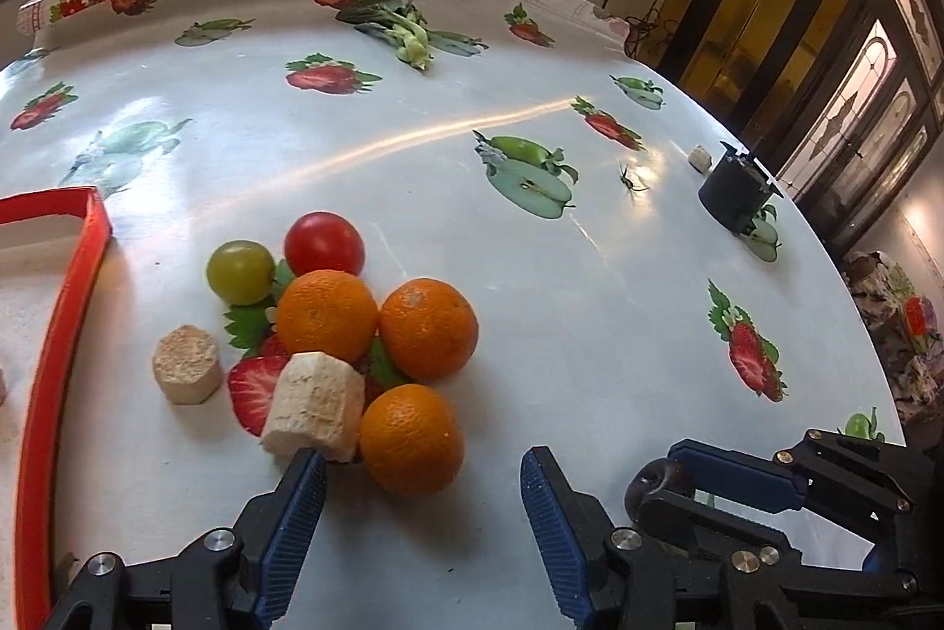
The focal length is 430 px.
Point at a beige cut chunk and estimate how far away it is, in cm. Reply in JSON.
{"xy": [187, 364], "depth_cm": 12.7}
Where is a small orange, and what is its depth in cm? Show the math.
Position in the image: (410, 436)
Opposite edges: (389, 391), (432, 493)
Size in the image = √((432 - 389)² + (493 - 391)²) = 111 px
Real size ≈ 3.3 cm
Depth = focal length × real size / size in the image = 430 × 3.3 / 111 = 12.8 cm
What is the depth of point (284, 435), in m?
0.119
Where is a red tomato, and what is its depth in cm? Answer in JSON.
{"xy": [322, 239], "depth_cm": 15.5}
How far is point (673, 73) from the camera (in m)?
1.028
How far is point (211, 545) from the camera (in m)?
0.073
